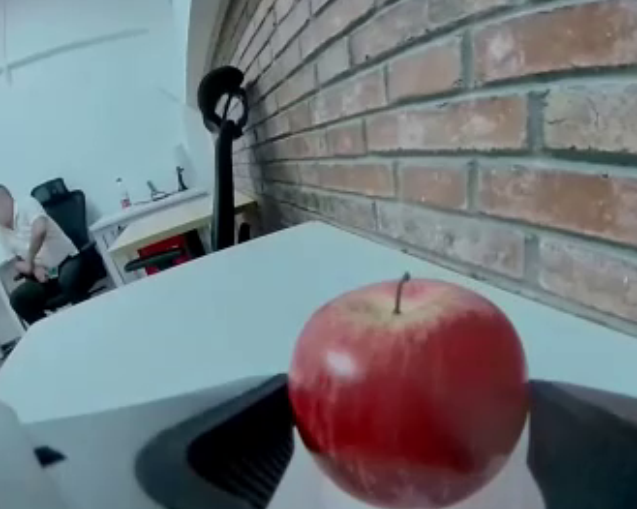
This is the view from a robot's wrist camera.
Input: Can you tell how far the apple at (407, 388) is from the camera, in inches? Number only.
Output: 2.3
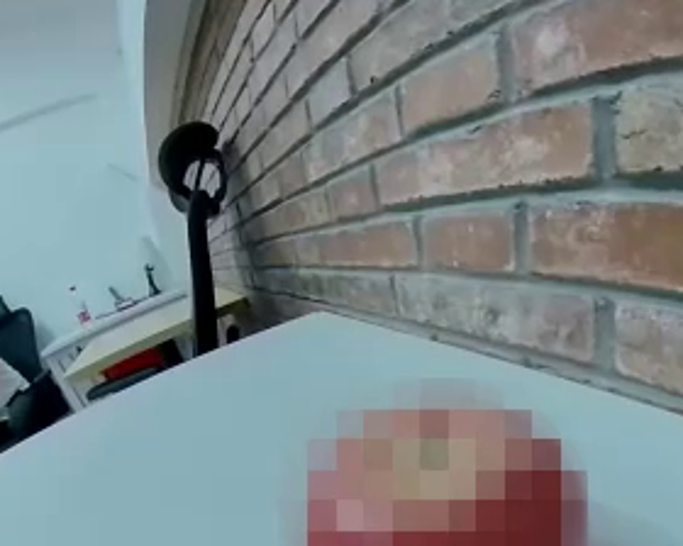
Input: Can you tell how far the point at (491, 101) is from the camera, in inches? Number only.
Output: 9.5
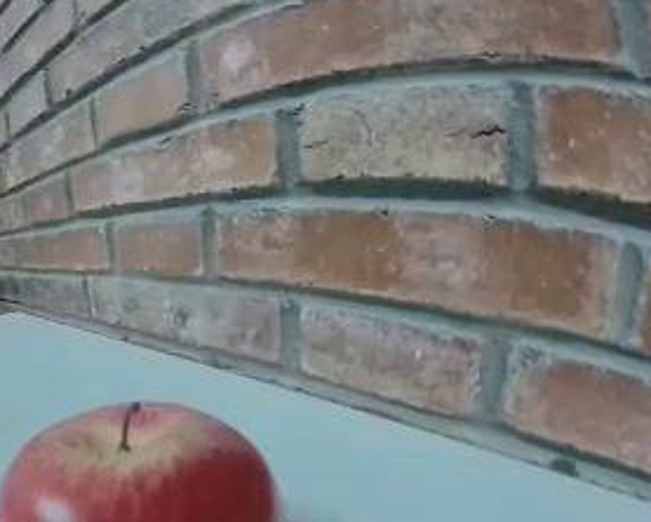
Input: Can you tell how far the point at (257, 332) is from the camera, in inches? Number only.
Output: 9.9
